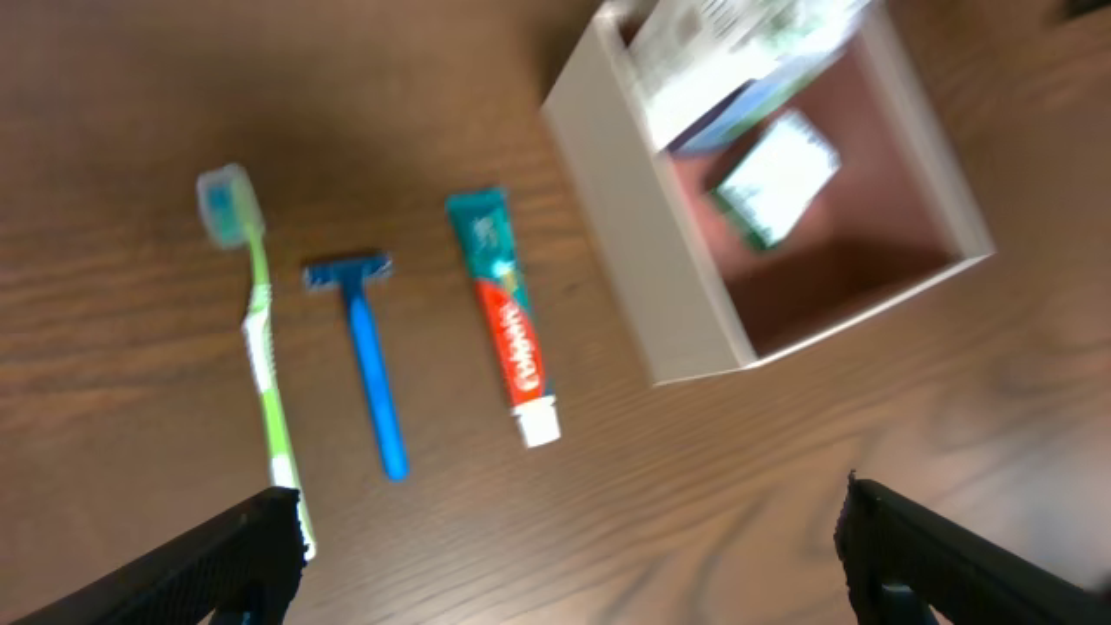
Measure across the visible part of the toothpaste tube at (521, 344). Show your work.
True span ≈ 14.3 cm
Opposite edges: (473, 193), (552, 439)
Span in the image = √((552 - 473)² + (439 - 193)²) = 258 px
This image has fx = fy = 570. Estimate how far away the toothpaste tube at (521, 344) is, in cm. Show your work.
Depth = focal length · true span / span in the image = 570 · 14.3 / 258 = 31.6 cm
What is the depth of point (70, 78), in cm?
27.2
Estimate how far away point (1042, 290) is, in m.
0.49
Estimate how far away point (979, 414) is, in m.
0.43
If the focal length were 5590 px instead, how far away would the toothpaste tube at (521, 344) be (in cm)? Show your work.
Depth = focal length · true span / span in the image = 5590 · 14.3 / 258 = 309.8 cm
